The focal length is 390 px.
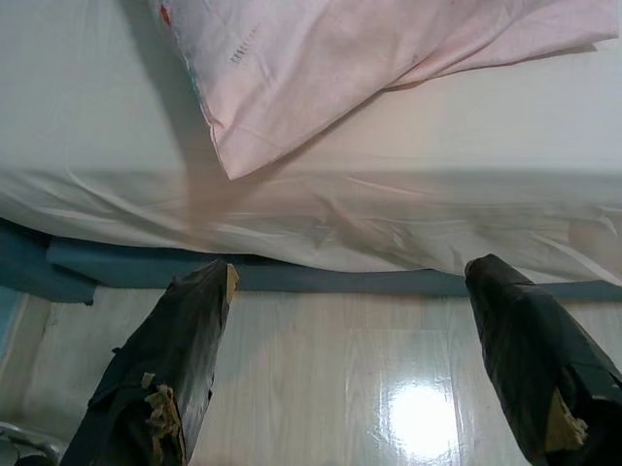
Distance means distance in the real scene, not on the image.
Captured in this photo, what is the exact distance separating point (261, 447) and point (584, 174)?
0.587 meters

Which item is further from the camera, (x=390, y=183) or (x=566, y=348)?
(x=390, y=183)

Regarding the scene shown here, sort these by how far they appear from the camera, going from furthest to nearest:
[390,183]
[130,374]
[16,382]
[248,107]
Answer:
[16,382] > [390,183] > [248,107] > [130,374]

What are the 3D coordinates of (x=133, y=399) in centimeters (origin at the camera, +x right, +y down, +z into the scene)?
(-2.7, 2.7, 6.2)

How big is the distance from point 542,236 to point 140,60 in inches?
17.90

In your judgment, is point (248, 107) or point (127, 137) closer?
point (248, 107)

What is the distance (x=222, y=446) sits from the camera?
2.083 ft

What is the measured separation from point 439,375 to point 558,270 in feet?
0.966

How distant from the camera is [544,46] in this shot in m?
0.373

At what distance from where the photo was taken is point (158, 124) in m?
0.364

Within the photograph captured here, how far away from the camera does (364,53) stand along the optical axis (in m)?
0.289

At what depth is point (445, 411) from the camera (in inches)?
25.89

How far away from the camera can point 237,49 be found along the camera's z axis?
0.833 ft

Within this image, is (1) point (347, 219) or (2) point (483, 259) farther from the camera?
(1) point (347, 219)

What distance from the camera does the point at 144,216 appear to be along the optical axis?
39.3 cm

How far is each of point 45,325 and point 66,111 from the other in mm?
504

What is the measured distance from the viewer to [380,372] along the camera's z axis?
2.238 feet

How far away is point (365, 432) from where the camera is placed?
0.643 meters

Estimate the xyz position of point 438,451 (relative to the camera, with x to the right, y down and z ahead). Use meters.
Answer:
(0.207, 0.357, 0.632)

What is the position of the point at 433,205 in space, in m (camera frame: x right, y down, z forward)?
(0.117, -0.023, 0.373)

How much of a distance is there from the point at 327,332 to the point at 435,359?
196 mm

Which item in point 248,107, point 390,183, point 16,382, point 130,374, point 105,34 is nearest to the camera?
point 130,374

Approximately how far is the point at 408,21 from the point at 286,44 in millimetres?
110
